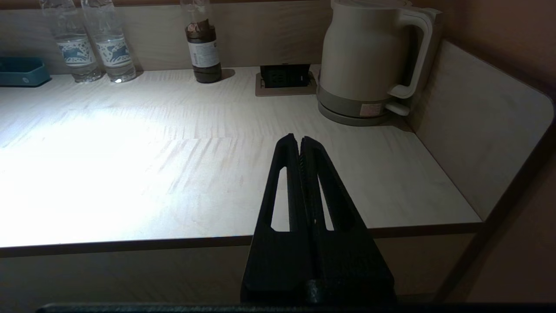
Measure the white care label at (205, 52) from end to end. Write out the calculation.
Real size ≈ 6.0 cm
Edges: (190, 55), (217, 51)
Apparent size = √((217 - 190)² + (55 - 51)²) = 27 px
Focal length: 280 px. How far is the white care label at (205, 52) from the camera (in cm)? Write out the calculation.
Distance from the camera = focal length × real size / apparent size = 280 × 6.0 / 27 = 62.2 cm
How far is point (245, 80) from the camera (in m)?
0.662
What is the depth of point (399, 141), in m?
0.458
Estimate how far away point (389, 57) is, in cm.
42.5
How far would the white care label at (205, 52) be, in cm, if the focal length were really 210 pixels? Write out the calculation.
Distance from the camera = focal length × real size / apparent size = 210 × 6.0 / 27 = 46.7 cm
